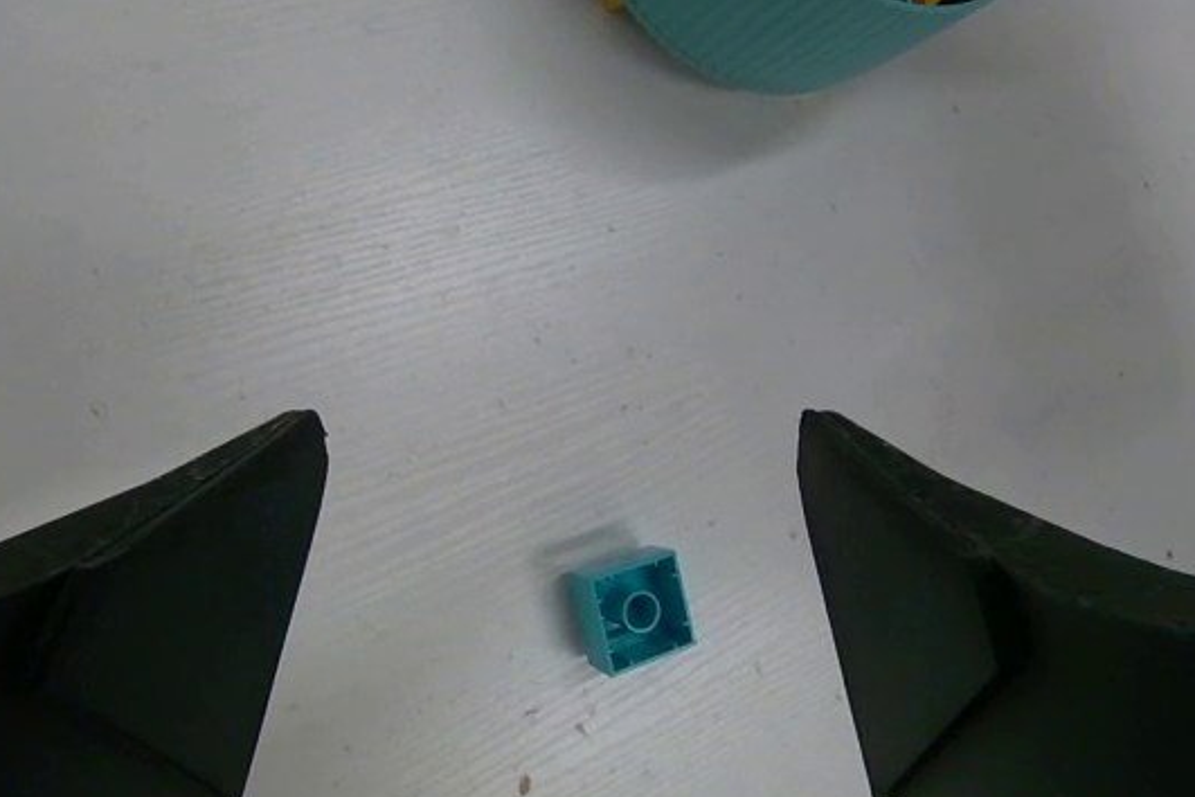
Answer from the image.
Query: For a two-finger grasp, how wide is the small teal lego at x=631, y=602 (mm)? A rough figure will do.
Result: 36 mm
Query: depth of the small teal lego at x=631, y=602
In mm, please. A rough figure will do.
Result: 291 mm
